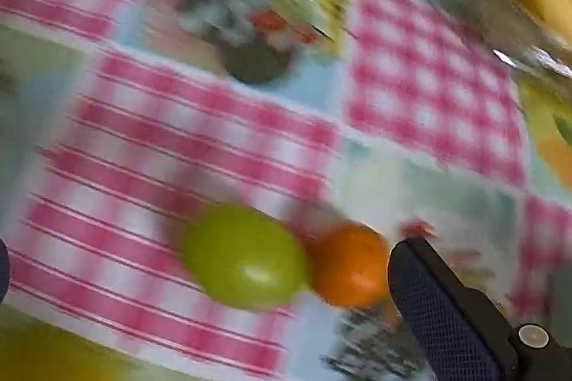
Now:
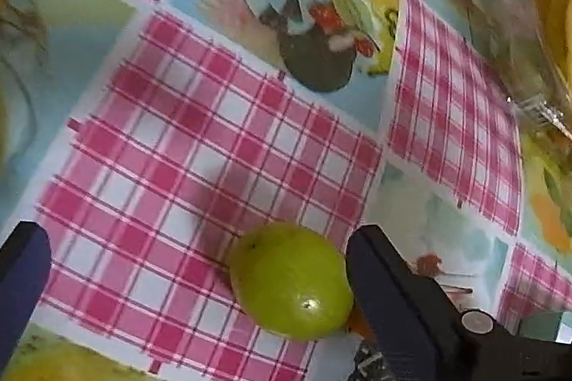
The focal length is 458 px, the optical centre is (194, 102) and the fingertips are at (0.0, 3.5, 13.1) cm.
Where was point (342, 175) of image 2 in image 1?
[295, 158]
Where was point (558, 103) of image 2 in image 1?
[542, 40]
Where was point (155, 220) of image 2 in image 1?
[119, 220]
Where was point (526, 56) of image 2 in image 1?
[498, 4]
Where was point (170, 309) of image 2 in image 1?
[141, 295]
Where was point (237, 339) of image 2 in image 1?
[208, 319]
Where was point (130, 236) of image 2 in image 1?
[99, 235]
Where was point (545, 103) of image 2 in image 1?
[530, 45]
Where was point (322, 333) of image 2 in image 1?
[280, 303]
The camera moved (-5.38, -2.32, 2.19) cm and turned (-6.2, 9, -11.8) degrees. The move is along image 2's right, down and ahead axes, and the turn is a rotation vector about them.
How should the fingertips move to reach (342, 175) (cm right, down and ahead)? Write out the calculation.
Match in image 1: (295, 158)
Lens distortion: small
With the camera's turn undone = (295, 158) rotated by (6.2, -9, 11.8) degrees = (213, 119)
Parallax in x = 213 - 342 = -129 px
Pixels from centre = 213 - 194 = 19 px
Depth = (focal length * move right - pixels from centre * move ahead) / parallax = (458 * (-5.38) - 19 * 2.19) / (-129) = (-2464.04 - 41.61) / (-129) = -2505.65 / (-129) = 19.4 cm
Right of the camera ~ 6.5 cm
Down from the camera ~ 3.3 cm
From the fingertips = (right, down, depth) - fingertips = (6.5, 3.3, 19.4) - (0.0, 3.5, 13.1) = (6.5, -0.2, 6.3) cm
Between the fingers? no
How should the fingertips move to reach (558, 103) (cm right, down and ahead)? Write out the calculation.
Match in image 1: (542, 40)
Lens distortion: too large to triangulate
Depth by eye ~ 23.2 cm
Right of the camera ~ 24.0 cm
Down from the camera ~ 0.0 cm
From the fingertips = (right, down, depth) - fingertips = (24.0, 0.0, 23.2) - (0.0, 3.5, 13.1) = (24.0, -3.5, 10.1) cm
Between the fingers? no
